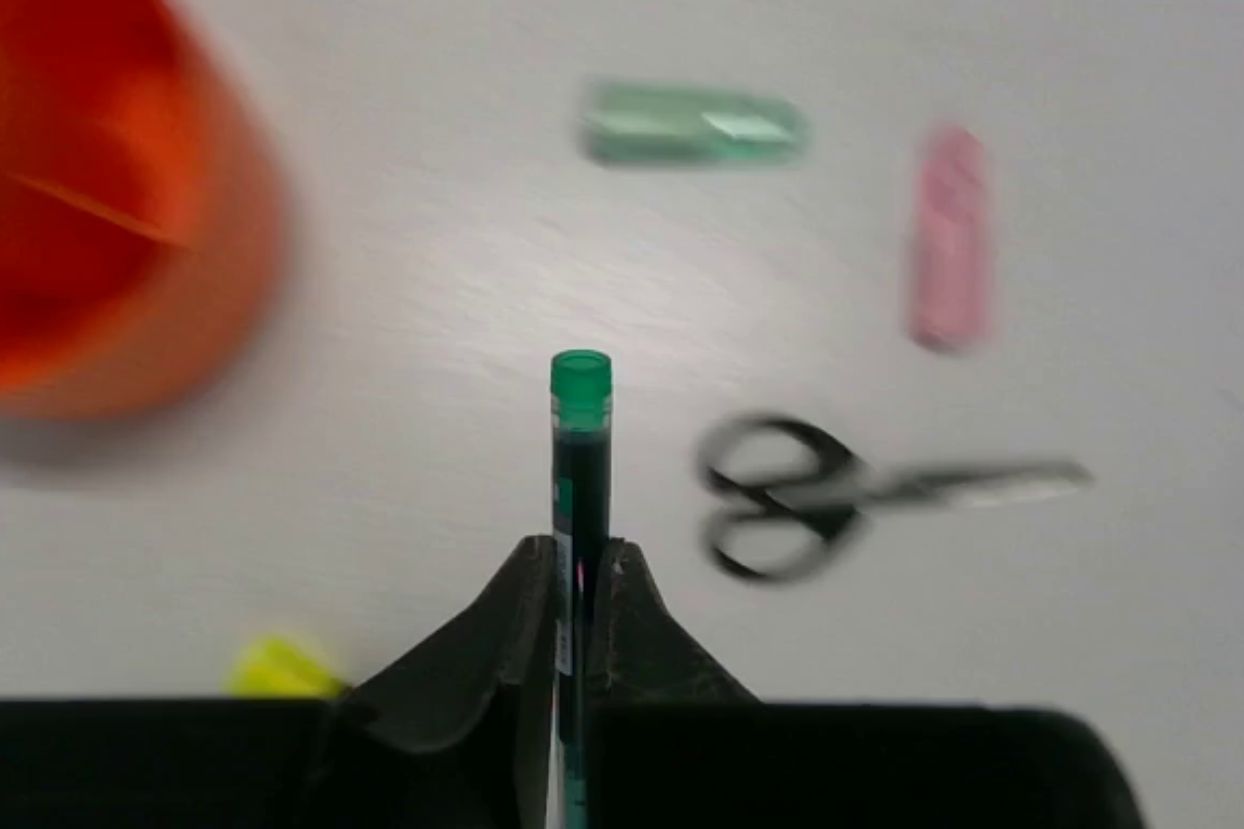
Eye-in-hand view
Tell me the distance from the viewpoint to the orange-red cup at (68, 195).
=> 23.9 cm
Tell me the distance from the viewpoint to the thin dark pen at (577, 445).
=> 12.7 cm
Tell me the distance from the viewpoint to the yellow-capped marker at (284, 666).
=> 30.7 cm
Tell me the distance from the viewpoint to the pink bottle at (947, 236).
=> 33.1 cm
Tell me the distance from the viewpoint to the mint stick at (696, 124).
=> 33.2 cm
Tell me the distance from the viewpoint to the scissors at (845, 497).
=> 33.2 cm
